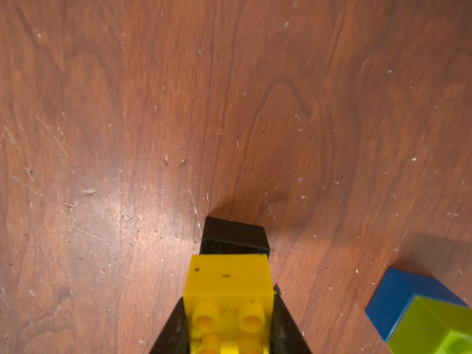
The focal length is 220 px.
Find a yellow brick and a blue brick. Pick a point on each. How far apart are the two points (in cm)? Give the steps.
Yellow brick: at (228, 295), depth ≈ 7.9 cm
Blue brick: at (401, 285), depth ≈ 11.7 cm
Offset across the image ≈ 9.0 cm
Depth offset = 11.7 − 7.9 = 3.8 cm
Total distance = √(offset across the image² + depth offset²) = √(9.0² + 3.8²) = 9.8 cm
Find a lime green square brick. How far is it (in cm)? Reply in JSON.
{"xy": [447, 348], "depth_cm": 9.4}
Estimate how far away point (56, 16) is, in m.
0.088
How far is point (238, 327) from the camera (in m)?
0.082
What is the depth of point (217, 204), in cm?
11.3
